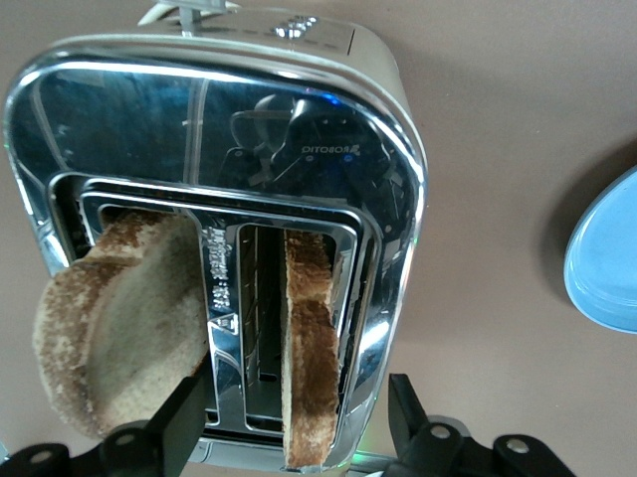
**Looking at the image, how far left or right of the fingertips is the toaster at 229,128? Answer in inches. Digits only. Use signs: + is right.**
-0.7

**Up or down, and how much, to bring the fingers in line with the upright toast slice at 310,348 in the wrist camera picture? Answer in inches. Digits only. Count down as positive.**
-1.2

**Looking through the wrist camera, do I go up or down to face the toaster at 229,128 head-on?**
up

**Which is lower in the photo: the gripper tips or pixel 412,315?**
the gripper tips

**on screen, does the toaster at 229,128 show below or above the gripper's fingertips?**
above

